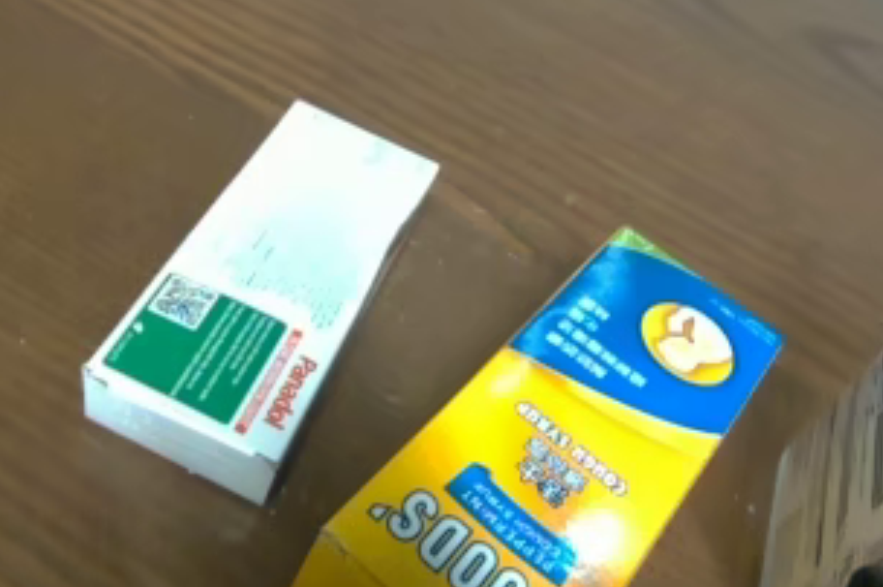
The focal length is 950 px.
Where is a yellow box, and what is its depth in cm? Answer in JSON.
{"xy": [477, 559], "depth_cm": 19.8}
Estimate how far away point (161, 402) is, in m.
0.22
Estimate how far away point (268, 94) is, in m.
0.34
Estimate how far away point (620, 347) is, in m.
0.24
